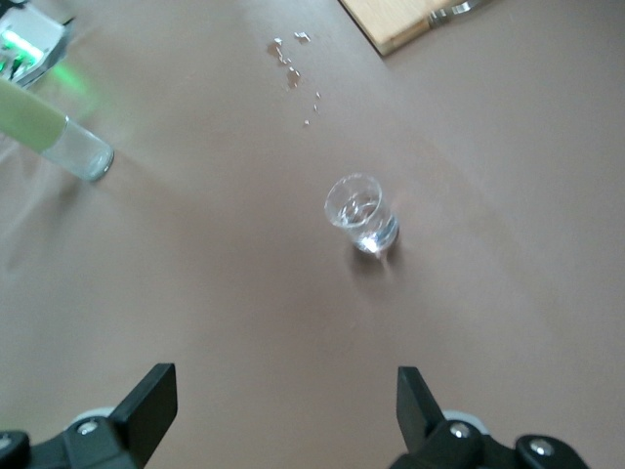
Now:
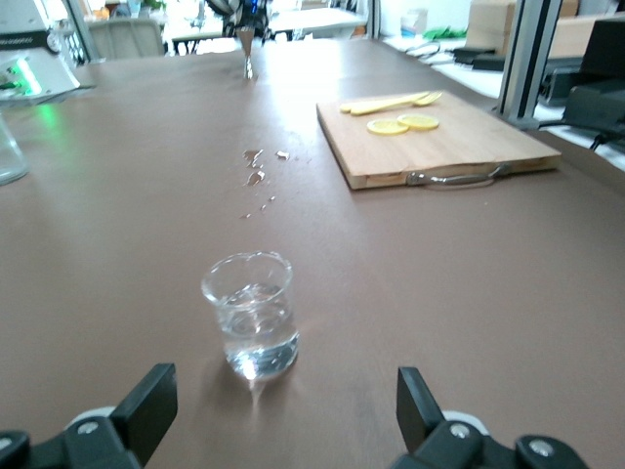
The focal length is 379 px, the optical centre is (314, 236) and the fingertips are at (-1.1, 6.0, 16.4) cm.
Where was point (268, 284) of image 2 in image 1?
[364, 195]
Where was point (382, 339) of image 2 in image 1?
[452, 194]
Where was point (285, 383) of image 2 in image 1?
[398, 246]
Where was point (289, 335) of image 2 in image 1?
[388, 217]
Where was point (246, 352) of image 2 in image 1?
[366, 238]
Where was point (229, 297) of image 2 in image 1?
[343, 209]
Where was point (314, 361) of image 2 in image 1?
[411, 225]
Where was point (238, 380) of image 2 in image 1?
[368, 254]
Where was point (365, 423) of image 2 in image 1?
[464, 260]
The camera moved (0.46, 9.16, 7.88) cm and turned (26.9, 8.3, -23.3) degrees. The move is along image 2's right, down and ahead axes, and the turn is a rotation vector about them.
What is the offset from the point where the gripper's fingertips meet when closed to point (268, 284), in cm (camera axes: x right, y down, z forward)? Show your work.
Same point in image 1: (364, 195)
Lens distortion: small
Corrected for the turn = (364, 195) rotated by (-26.9, -8.3, 23.3) degrees = (286, 388)
Shift in y = 388 − 284 = 104 px
Pixels from centre = 388 − 236 = 152 px
Depth = (focal length × move down − pixels from centre × move ahead) ÷ shift = (379 × 9.16 − 152 × 7.88) ÷ 104 = (3471.64 − 1197.76) ÷ 104 = 2273.88 ÷ 104 = 21.9 cm
Right of the camera = (x − centre x) × depth ÷ focal length = (268 − 314) × 21.9 ÷ 379 = -2.7 cm
Down from the camera = (y − centre y) × depth ÷ focal length = (284 − 236) × 21.9 ÷ 379 = 2.8 cm
From the fingertips = (right, down, depth) − fingertips = (-2.7, 2.8, 21.9) − (-1.1, 6.0, 16.4) = (-1.6, -3.2, 5.5) cm
Between the fingers? no
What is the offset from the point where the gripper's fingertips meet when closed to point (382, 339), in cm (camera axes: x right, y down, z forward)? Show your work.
Same point in image 1: (452, 194)
Lens distortion: small
Corrected for the turn = (452, 194) rotated by (-26.9, -8.3, 23.3) degrees = (371, 423)
Shift in y = 423 − 339 = 84 px
Pixels from centre = 423 − 236 = 187 px
Depth = (focal length × move down − pixels from centre × move ahead) ÷ shift = (379 × 9.16 − 187 × 7.88) ÷ 84 = (3471.64 − 1473.56) ÷ 84 = 1998.08 ÷ 84 = 23.8 cm
Right of the camera = (x − centre x) × depth ÷ focal length = (382 − 314) × 23.8 ÷ 379 = 4.3 cm
Down from the camera = (y − centre y) × depth ÷ focal length = (339 − 236) × 23.8 ÷ 379 = 6.5 cm
From the fingertips = (right, down, depth) − fingertips = (4.3, 6.5, 23.8) − (-1.1, 6.0, 16.4) = (5.4, 0.5, 7.4) cm
Between the fingers? no
